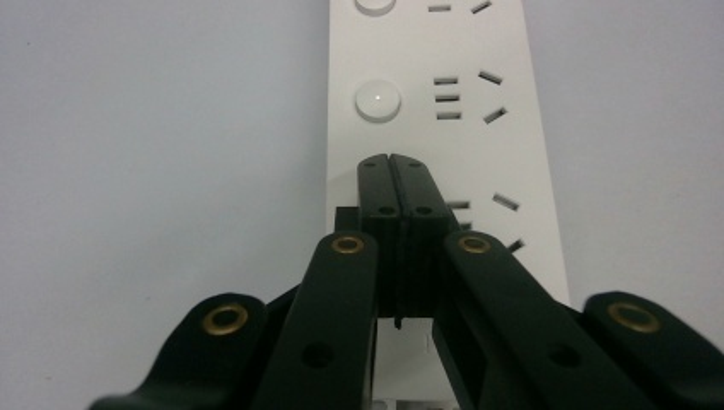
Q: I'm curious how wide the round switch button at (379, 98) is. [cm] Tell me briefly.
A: 1.5 cm
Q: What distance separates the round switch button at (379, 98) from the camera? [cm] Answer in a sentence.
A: The round switch button at (379, 98) sits about 12.1 cm away.
